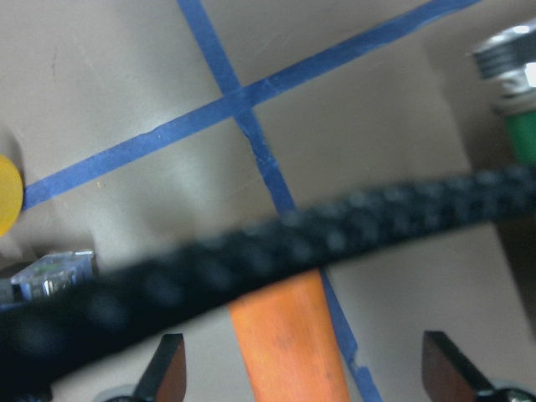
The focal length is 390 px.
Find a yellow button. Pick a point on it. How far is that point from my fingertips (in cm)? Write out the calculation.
Where the fingertips would meet: at (300, 341), depth ≈ 16.0 cm
Yellow button: at (10, 176), depth ≈ 18.0 cm
Forward = object depth − fingertip depth = 18.0 − 16.0 = 2.0 cm
Right of the fingertips ≈ -13.3 cm
Down from the fingertips ≈ -7.0 cm
Total distance = √(forward² + right² + down²) = √(2.0² + (-13.3)² + (-7.0)²) = 15.2 cm
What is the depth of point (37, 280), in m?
0.16
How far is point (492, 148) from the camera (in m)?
0.20
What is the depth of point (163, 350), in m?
0.13
